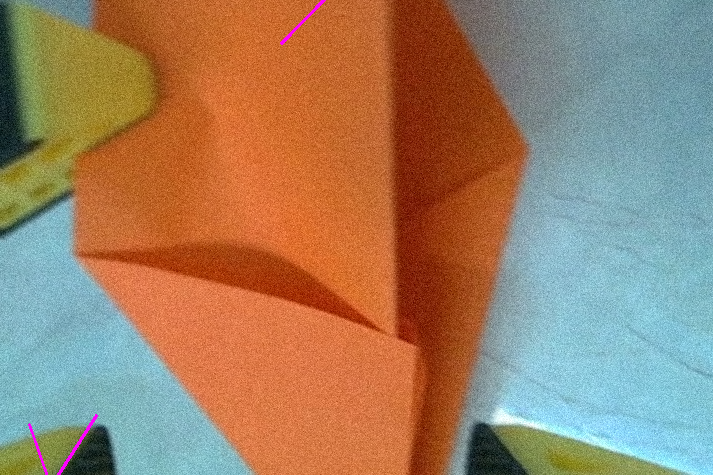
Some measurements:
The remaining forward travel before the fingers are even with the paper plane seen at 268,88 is 103 millimetres.
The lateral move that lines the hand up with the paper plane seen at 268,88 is 4 millimetres left.
